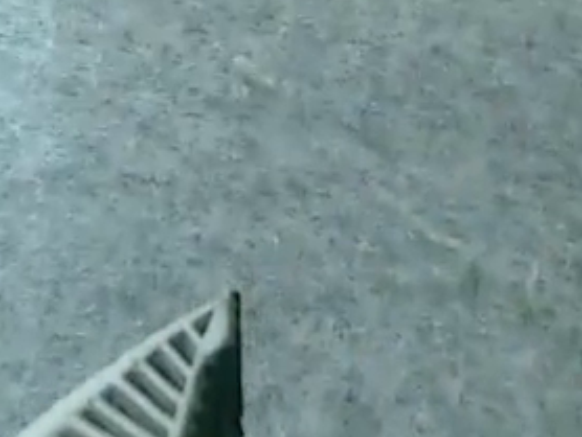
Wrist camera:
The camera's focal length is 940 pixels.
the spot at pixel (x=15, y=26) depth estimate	282 millimeters.
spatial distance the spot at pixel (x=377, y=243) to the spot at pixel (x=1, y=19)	130 millimeters.
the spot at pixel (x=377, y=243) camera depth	257 millimeters.
